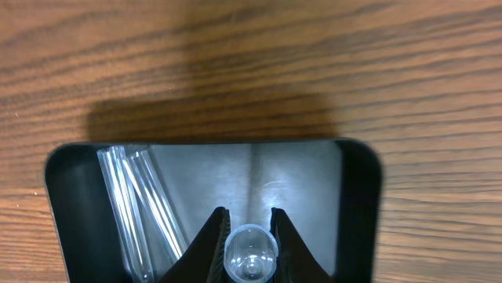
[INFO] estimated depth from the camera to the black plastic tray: 0.163 m.
